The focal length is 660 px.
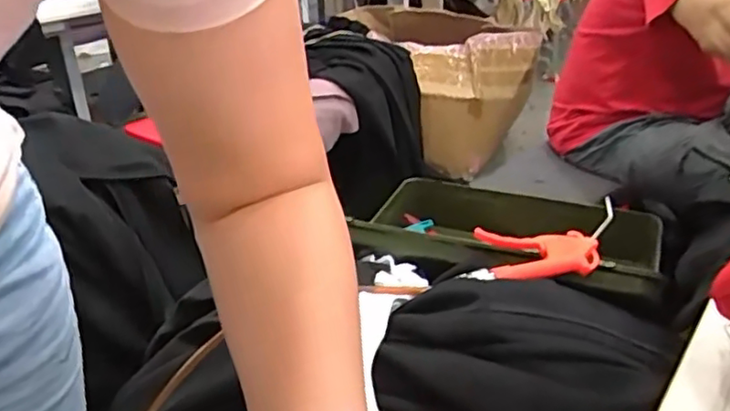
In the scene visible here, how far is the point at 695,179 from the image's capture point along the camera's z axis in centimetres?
117.4

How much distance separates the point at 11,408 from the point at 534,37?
2229 millimetres

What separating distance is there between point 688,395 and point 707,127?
99.5cm

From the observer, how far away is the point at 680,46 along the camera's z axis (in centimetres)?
121.1

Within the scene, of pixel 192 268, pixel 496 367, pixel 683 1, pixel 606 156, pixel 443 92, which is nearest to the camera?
pixel 496 367

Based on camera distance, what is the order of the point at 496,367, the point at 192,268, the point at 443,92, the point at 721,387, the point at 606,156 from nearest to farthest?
1. the point at 721,387
2. the point at 496,367
3. the point at 606,156
4. the point at 192,268
5. the point at 443,92

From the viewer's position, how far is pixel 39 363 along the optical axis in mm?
505

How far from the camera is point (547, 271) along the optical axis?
2.257 ft

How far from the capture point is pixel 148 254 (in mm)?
1434

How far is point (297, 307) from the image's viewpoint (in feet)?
0.97

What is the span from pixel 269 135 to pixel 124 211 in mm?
1210

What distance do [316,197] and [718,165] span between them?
102.0 cm

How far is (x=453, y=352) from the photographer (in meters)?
0.57

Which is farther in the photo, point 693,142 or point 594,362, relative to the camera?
point 693,142

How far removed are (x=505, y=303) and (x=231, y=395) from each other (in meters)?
0.27

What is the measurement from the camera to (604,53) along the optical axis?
132.3 cm

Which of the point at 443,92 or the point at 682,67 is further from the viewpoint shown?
the point at 443,92

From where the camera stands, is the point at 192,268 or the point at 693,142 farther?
the point at 192,268

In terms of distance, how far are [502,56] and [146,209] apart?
1452mm

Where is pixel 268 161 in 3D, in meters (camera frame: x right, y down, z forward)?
(-0.050, -0.023, 0.340)

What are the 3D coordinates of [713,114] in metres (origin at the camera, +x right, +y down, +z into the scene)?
(0.699, -0.182, 1.318)

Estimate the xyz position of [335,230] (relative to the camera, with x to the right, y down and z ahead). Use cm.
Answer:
(-1.6, 1.4, 35.6)

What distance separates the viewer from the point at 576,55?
136.4 cm
